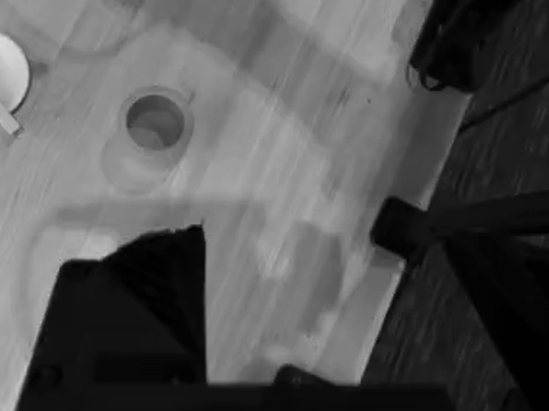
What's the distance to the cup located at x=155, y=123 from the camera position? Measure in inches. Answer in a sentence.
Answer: It's roughly 17.0 in from the lens.
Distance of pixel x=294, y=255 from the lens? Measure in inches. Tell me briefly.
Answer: Roughly 18.6 in.
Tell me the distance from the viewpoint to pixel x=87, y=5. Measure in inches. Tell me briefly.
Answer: About 17.5 in from the camera.
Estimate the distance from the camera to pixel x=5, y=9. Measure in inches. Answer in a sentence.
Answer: Pixel x=5, y=9 sits about 16.8 in away.
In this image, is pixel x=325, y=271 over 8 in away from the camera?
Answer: Yes.
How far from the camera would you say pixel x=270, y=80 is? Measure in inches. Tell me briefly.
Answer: Maybe 18.9 in.
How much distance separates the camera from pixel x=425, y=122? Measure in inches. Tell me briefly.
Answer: About 20.4 in from the camera.
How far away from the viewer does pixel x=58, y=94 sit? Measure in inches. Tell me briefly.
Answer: 17.0 in, roughly.
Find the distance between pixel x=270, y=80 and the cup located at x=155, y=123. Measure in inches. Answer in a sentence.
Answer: It's about 4.6 in.
